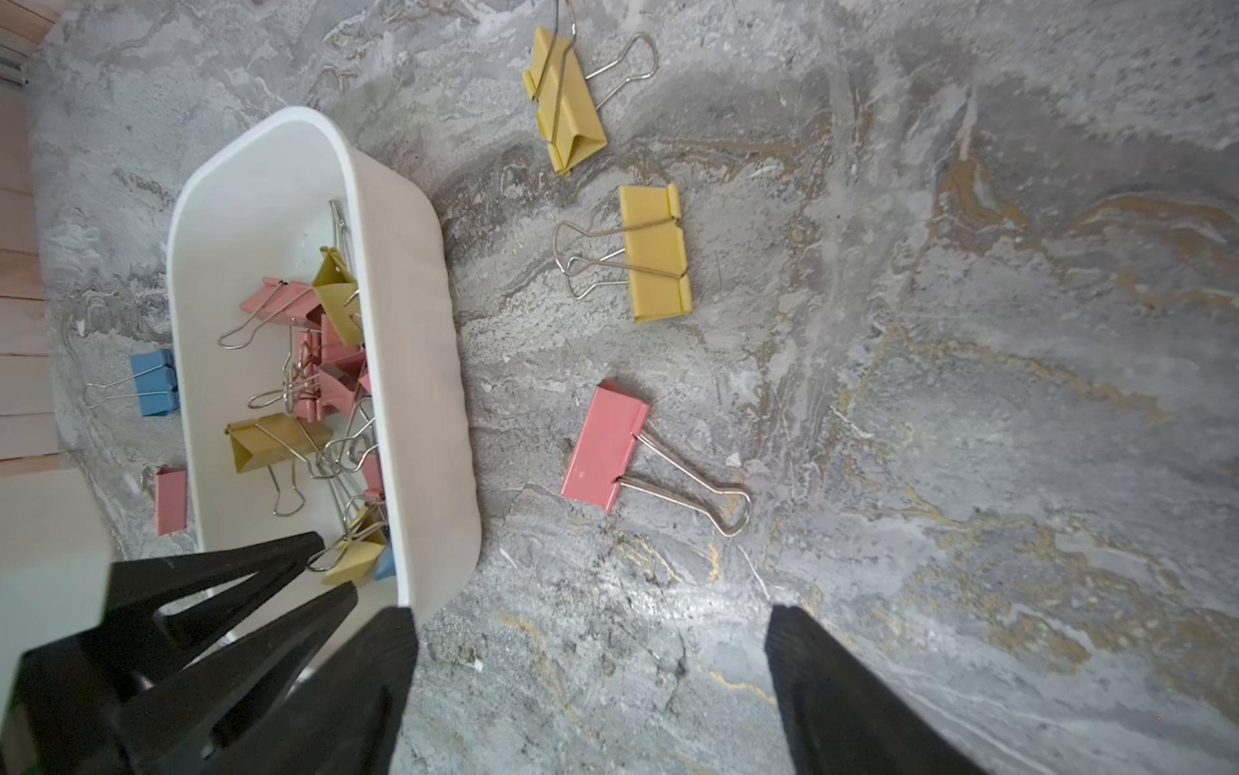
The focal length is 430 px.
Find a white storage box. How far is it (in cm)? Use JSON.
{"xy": [251, 219], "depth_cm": 26.2}
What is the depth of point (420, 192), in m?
0.228
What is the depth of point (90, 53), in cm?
42.7
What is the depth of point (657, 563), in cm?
19.9
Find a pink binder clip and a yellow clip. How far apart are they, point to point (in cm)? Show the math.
Pink binder clip: at (613, 429), depth: about 19.2 cm
Yellow clip: at (578, 138), depth: about 19.0 cm
Gap across the image: about 12.0 cm
Depth gap = 19.2 - 19.0 = 0.2 cm
Distance = sqrt(gap across the image^2 + depth gap^2) = sqrt(12.0^2 + 0.2^2) = 12.0 cm
